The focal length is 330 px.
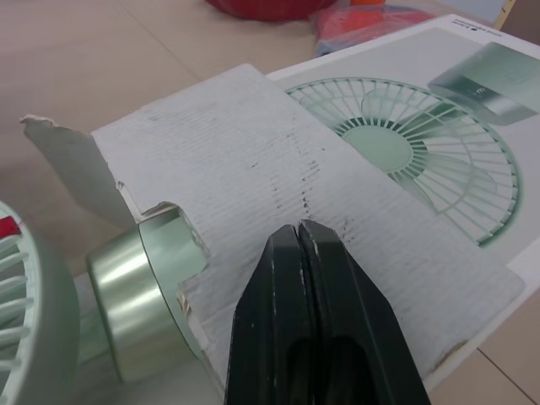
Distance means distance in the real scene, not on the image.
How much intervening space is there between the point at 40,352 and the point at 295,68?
16.4 centimetres

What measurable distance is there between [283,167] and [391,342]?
0.245 ft

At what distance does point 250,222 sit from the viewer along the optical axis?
0.351 ft

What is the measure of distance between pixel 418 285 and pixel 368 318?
0.130 ft

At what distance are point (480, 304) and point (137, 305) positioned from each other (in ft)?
0.323

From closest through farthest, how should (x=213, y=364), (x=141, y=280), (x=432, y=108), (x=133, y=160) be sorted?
1. (x=213, y=364)
2. (x=141, y=280)
3. (x=133, y=160)
4. (x=432, y=108)

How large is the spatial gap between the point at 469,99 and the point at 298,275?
147 millimetres

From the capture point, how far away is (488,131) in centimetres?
14.8

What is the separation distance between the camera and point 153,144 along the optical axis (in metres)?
0.128

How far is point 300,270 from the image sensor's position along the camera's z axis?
0.072 metres

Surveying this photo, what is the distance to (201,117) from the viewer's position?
0.137m

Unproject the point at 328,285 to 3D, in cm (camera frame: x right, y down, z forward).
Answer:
(1.1, 1.6, 6.7)

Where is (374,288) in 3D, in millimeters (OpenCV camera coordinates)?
(21, 17, 70)

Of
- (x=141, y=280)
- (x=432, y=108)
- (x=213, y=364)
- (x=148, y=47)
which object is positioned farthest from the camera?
(x=148, y=47)

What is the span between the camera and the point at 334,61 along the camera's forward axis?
7.34 inches

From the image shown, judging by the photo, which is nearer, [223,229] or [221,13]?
[223,229]

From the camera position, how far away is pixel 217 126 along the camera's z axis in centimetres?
13.4

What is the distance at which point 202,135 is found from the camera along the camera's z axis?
131 mm

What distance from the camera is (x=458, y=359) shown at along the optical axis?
0.085 m

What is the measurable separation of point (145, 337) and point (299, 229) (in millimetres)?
56

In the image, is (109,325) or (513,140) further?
(513,140)

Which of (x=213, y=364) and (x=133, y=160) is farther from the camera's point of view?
(x=133, y=160)

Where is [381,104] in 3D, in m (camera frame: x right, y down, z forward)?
(0.053, -0.050, 0.160)
